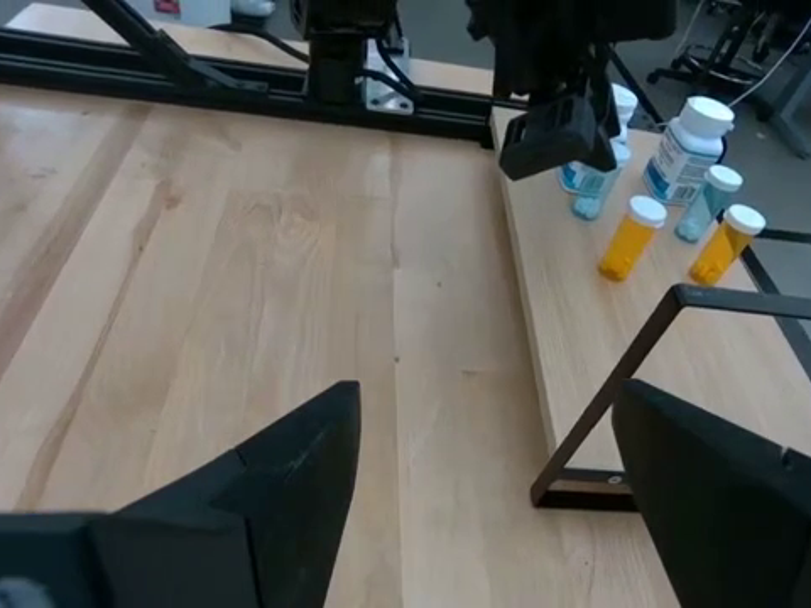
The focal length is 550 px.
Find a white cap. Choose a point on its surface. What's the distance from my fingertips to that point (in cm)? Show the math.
Where the fingertips would meet: pixel (486, 400), depth: about 10.9 cm
White cap: pixel (646, 210), depth: about 36.7 cm
Forward = object depth - fingertip depth = 36.7 - 10.9 = 25.8 cm
Right of the fingertips: about 13.3 cm
Down from the fingertips: about -8.3 cm
Straight-line distance = sqrt(forward^2 + right^2 + down^2) = sqrt(25.8^2 + 13.3^2 + (-8.3)^2) = 30.2 cm
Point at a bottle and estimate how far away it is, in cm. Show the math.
Location: (722, 186)
Edge pixels: (687, 240), (729, 169)
Size in the image = sqrt((729 - 687)^2 + (240 - 169)^2) = 82 px
Physical size: about 6.3 cm
Distance = focal length * physical size / size in the image = 550 * 6.3 / 82 = 42.3 cm
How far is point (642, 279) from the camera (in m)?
0.415
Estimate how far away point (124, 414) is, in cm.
31.7
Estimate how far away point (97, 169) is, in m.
0.457
